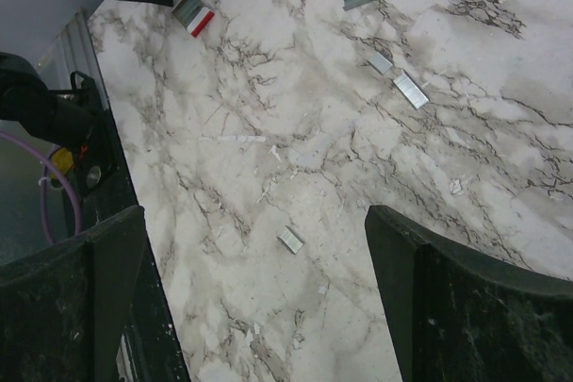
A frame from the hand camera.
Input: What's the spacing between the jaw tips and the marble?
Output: 0.223 m.
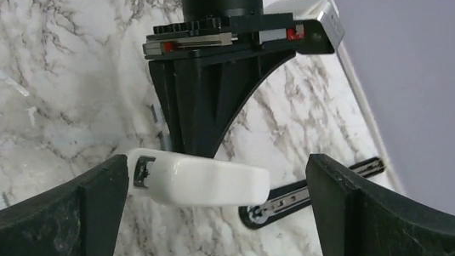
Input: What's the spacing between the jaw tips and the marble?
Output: 0.299 m.
